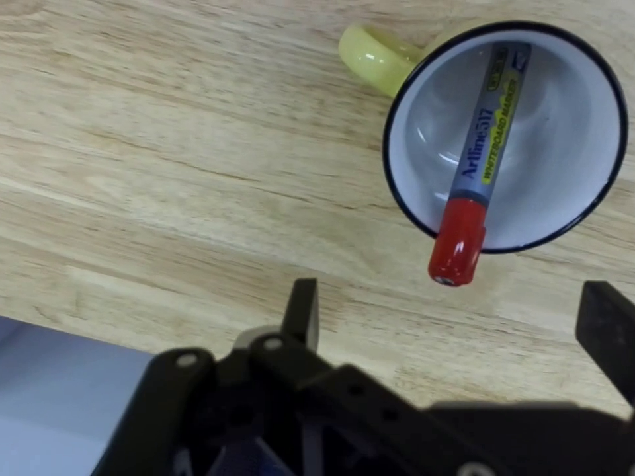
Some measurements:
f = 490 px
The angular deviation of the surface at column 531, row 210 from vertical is 13 deg.
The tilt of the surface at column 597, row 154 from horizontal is 78 deg.
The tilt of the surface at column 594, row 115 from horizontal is 80 deg.
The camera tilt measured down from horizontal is 58 deg.
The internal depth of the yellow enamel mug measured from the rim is 8.0 cm.
